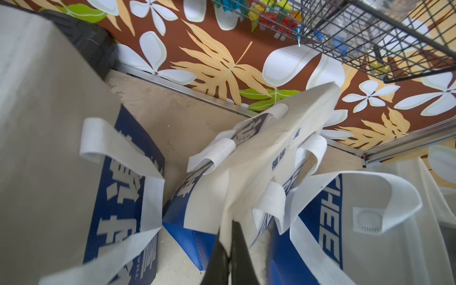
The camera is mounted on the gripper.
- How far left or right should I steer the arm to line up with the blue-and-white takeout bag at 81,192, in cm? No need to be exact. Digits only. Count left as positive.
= 10
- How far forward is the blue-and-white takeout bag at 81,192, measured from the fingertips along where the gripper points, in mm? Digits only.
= 21
